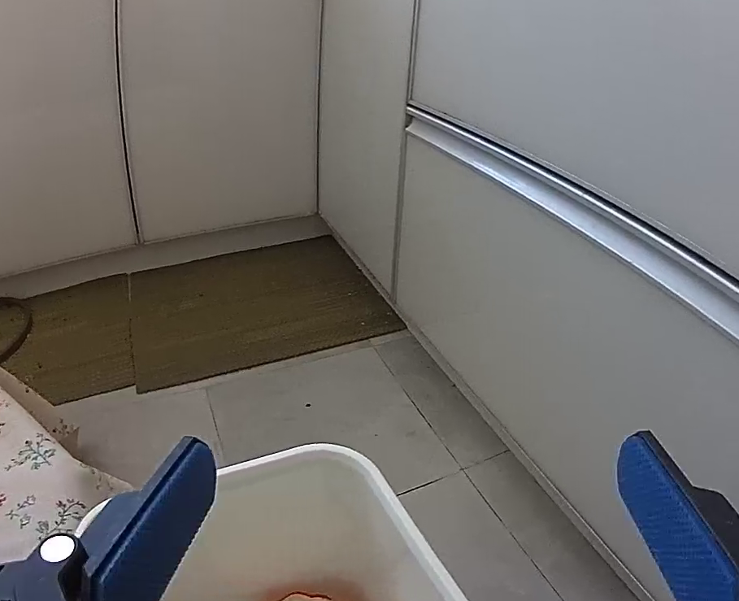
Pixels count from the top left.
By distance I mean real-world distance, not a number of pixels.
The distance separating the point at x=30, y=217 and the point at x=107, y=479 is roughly 737 mm.
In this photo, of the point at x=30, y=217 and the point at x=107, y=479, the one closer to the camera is the point at x=107, y=479.
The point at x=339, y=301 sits 978 mm from the camera.
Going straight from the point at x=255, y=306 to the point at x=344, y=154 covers 331 mm.
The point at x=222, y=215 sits 1030 mm from the camera.
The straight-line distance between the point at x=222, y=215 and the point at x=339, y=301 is 318 mm.
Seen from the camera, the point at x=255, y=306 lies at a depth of 952 mm.
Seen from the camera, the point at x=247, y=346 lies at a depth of 851 mm.
